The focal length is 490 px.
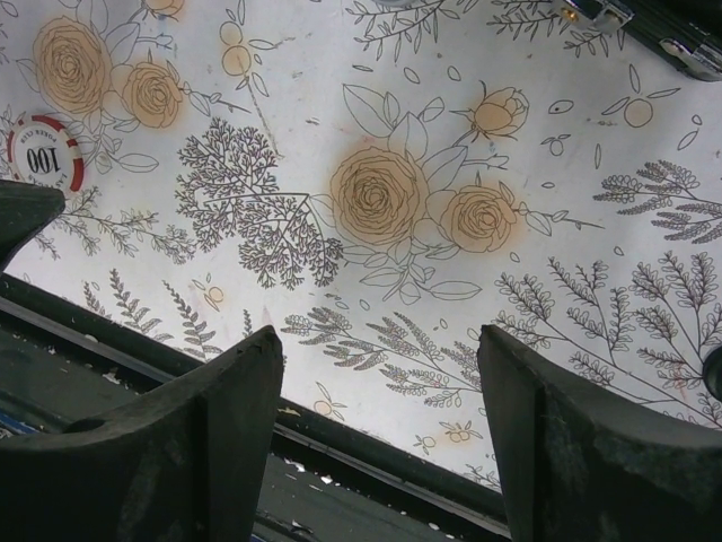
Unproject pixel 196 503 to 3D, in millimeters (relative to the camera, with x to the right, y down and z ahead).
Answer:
(-28, 39, 83)

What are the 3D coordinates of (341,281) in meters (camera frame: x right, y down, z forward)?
(-0.008, 0.005, 0.211)

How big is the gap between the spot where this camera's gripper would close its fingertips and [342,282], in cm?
6.6

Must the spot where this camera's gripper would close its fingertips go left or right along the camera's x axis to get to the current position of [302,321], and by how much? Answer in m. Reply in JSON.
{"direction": "left", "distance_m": 0.032}

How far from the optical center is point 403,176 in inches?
7.54

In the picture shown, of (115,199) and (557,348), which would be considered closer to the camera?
(557,348)

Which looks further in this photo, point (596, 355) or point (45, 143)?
point (45, 143)

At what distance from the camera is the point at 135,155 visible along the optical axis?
22.2 cm

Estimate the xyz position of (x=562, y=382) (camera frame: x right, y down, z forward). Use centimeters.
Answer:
(4.0, 2.2, 9.5)

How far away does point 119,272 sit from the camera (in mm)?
243

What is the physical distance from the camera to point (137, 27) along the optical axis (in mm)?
205

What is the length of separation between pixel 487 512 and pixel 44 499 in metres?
0.220

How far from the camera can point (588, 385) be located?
9.5 cm

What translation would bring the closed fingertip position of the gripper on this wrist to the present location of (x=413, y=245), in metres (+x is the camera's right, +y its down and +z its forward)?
(0.016, -0.030, 0.049)

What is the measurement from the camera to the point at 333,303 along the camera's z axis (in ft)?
0.707

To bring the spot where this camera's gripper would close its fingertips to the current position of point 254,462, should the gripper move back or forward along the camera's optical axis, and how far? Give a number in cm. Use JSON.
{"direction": "back", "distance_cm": 3.1}

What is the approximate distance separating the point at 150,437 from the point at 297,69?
15.9 centimetres

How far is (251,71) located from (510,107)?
4.03 inches

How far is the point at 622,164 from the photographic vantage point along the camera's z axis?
168mm

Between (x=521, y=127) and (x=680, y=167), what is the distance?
56 millimetres

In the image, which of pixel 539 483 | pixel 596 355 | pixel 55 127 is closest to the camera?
pixel 539 483

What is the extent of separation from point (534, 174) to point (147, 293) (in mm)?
186

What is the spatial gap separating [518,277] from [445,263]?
0.096ft

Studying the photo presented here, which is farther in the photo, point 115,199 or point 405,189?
point 115,199

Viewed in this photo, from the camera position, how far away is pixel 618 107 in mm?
164

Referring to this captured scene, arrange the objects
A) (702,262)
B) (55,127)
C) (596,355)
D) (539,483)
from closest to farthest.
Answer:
(539,483) < (702,262) < (596,355) < (55,127)

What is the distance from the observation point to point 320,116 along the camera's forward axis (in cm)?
19.4
